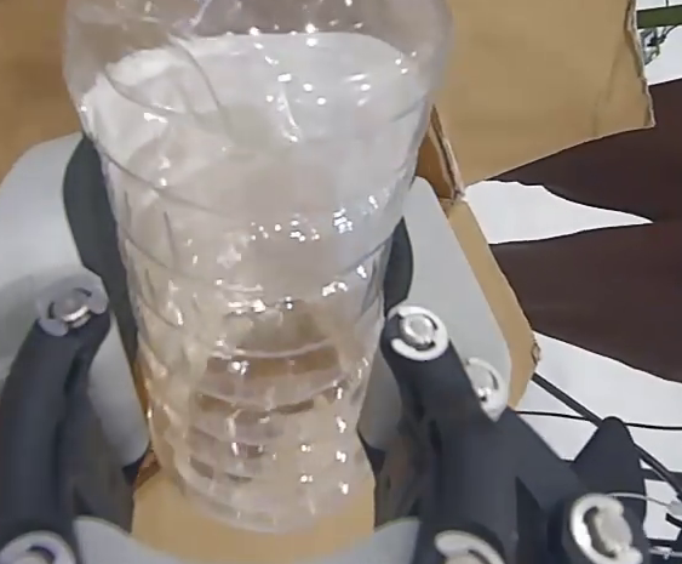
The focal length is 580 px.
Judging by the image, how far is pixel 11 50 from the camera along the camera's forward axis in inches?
12.19

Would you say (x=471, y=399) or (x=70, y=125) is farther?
(x=70, y=125)

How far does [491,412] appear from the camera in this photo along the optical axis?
92mm

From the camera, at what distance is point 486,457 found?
0.266 ft

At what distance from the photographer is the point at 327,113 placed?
83 mm

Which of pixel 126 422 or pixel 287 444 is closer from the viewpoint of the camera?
pixel 126 422

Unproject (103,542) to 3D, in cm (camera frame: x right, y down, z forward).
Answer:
(-2.6, 2.9, 6.6)

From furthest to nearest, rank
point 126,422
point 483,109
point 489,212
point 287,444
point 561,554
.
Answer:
point 489,212 > point 483,109 > point 287,444 > point 126,422 > point 561,554

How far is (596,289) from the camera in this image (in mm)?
789

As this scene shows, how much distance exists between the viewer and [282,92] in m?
0.080

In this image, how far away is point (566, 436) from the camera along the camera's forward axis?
205.7 cm

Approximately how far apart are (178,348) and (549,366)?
2019 millimetres

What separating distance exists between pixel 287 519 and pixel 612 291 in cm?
70.4

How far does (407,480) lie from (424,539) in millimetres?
18

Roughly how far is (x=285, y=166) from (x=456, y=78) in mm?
272

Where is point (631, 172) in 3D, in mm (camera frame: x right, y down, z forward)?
(370, -140, 776)

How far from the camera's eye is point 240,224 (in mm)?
94

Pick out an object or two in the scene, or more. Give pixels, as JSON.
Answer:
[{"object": "clear bottle", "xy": [251, 92]}]
